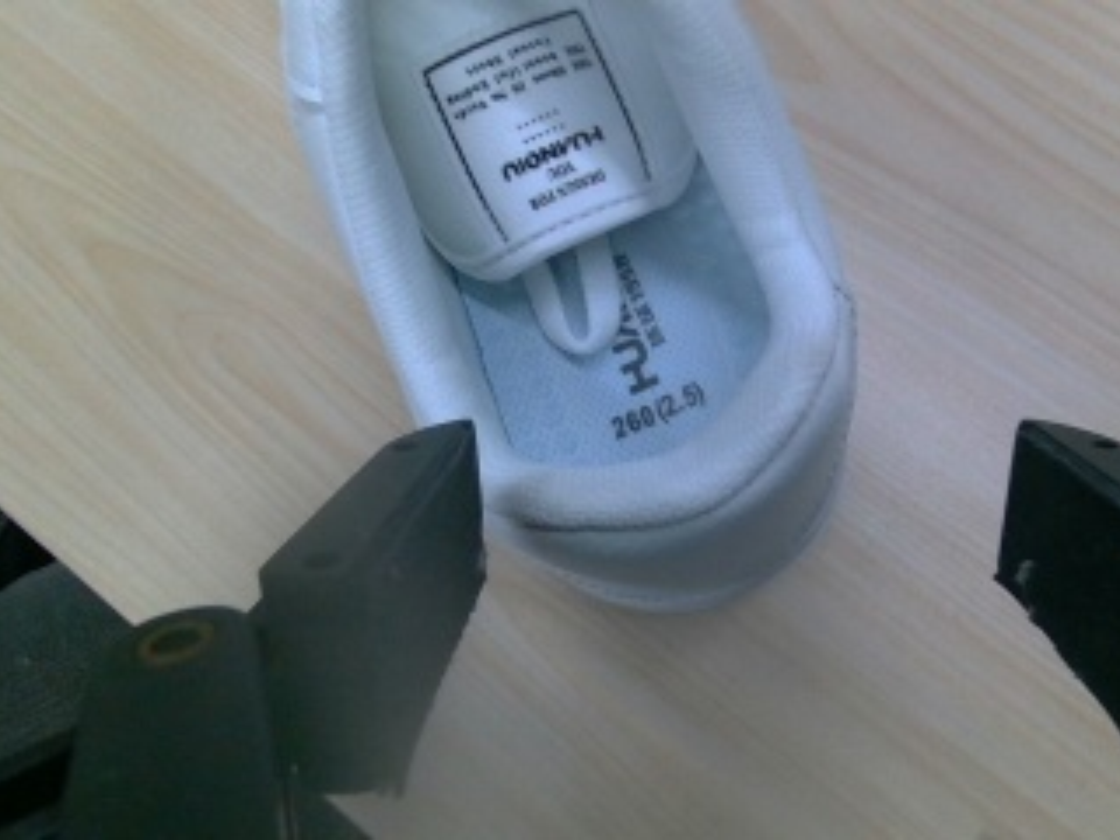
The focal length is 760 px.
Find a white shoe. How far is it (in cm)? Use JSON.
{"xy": [579, 218], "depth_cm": 15.2}
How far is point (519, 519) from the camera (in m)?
0.086
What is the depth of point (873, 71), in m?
0.222
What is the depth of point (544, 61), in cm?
15.2
